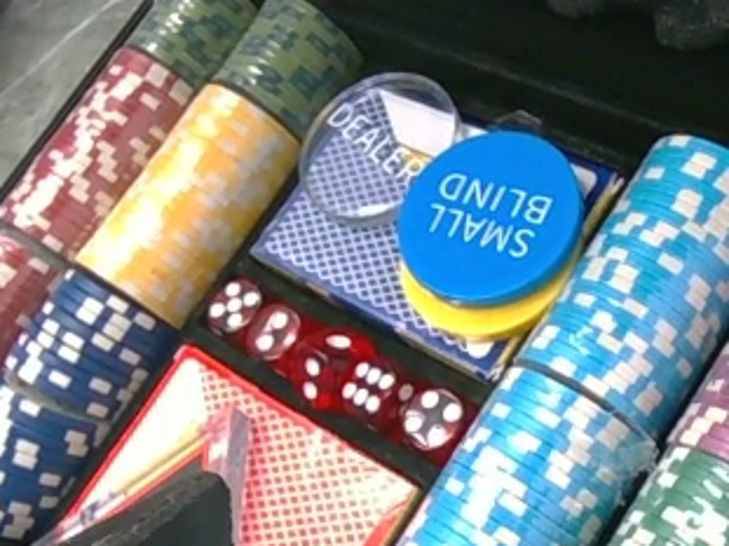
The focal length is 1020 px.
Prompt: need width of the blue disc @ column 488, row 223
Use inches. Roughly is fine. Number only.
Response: 2

